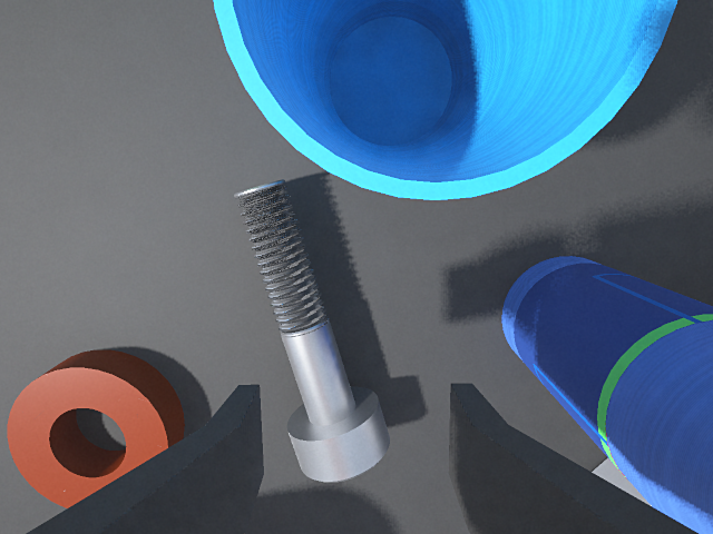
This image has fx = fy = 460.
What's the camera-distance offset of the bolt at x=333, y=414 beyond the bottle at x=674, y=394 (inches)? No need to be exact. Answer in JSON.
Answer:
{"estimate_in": 3}
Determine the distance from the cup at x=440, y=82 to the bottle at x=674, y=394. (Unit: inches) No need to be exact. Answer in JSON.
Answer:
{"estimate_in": 5}
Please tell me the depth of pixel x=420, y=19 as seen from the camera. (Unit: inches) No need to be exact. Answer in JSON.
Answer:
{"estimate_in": 7}
